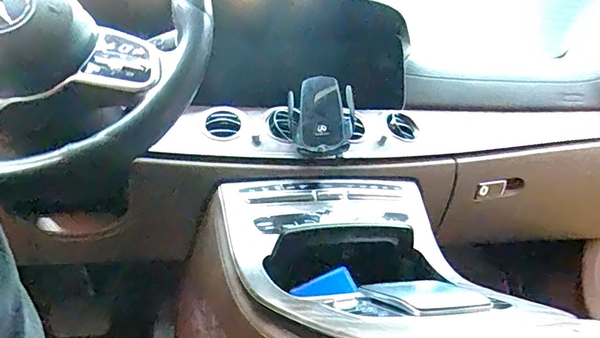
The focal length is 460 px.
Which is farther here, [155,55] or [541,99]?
[541,99]

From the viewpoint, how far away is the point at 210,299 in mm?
625

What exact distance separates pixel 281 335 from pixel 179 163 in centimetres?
31.7

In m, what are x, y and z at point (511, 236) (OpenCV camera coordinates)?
(0.436, 0.139, 0.953)

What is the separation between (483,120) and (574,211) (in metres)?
0.26

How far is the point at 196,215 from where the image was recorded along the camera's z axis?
0.66 m

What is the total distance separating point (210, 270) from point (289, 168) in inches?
6.97

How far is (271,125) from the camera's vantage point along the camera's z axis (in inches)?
26.34

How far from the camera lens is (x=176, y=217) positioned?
665mm

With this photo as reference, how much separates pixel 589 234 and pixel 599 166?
6.25 inches

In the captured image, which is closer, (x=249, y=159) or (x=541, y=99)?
(x=249, y=159)

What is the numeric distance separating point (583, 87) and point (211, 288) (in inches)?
30.95

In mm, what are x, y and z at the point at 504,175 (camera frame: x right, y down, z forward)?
(342, 11, 773)

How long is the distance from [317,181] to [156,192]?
0.23 meters

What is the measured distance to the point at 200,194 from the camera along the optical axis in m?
0.65

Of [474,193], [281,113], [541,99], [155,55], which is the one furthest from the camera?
[541,99]

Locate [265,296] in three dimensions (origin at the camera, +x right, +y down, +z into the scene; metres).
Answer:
(-0.034, 0.128, 0.463)

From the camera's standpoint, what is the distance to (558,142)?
84.5 centimetres

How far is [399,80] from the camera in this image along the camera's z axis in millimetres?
886

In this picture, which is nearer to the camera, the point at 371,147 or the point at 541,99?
the point at 371,147

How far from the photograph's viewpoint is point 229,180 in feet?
2.08

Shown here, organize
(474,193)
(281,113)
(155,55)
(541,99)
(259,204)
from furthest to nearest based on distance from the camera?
(541,99)
(474,193)
(281,113)
(259,204)
(155,55)

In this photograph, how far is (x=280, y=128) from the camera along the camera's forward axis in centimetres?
66.4
